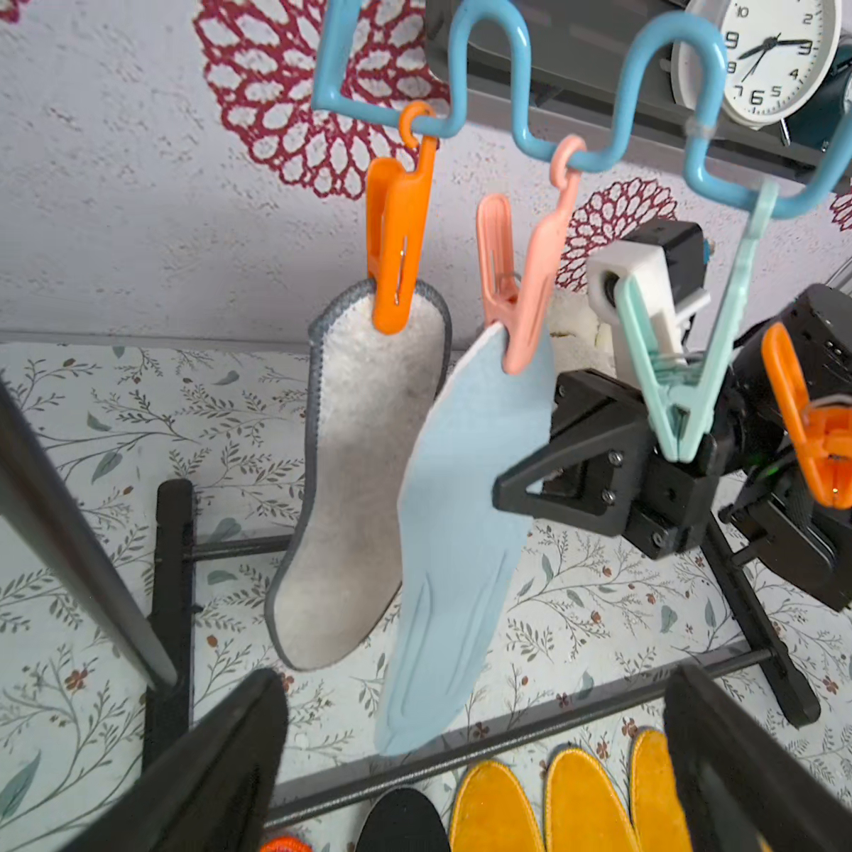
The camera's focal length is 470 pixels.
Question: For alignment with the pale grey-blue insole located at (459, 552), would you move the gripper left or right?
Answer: left

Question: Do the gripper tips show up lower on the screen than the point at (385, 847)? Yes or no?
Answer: No

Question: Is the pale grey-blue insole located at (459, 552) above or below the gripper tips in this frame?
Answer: Above

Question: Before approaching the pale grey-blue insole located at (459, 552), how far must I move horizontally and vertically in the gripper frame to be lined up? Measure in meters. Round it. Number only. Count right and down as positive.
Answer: [-0.01, 0.06]

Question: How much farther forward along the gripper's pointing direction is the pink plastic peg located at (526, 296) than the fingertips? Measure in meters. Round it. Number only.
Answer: 0.11

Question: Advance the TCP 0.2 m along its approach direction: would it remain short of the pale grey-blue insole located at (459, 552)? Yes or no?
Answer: No

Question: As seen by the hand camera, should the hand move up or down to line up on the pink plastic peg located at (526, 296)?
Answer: up

